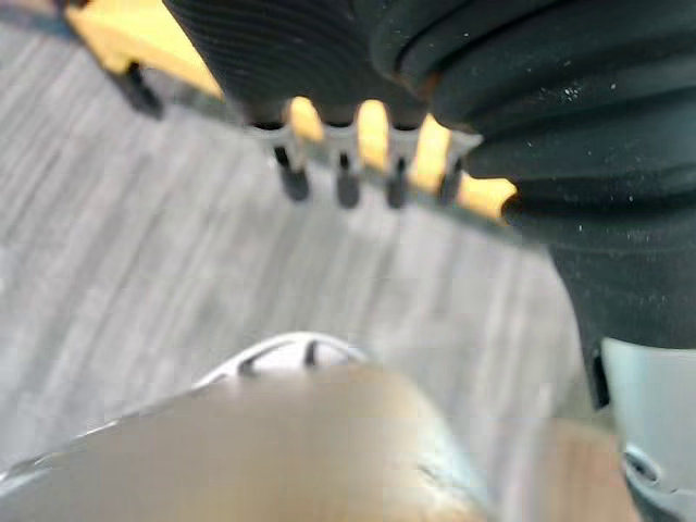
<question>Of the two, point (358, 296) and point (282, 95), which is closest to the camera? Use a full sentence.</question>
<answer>Out of point (358, 296) and point (282, 95), closest to the camera is point (282, 95).</answer>
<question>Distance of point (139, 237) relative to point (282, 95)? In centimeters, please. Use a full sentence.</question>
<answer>Point (282, 95) and point (139, 237) are 53.5 cm apart.</answer>
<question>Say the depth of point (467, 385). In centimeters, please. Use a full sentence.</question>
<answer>The range from the camera to point (467, 385) is 57.5 cm.</answer>
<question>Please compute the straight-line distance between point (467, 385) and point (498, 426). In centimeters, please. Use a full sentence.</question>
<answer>Measured point to point, point (467, 385) and point (498, 426) are 8.7 cm apart.</answer>
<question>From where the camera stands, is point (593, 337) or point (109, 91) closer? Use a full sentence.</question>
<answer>Comparing how far point (593, 337) and point (109, 91) are from the camera, the nearer is point (593, 337).</answer>
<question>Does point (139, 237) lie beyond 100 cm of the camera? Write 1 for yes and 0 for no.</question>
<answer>0</answer>
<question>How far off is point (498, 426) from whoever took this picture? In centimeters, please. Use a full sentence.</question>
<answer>The distance between the lens and point (498, 426) is 57.2 cm.</answer>
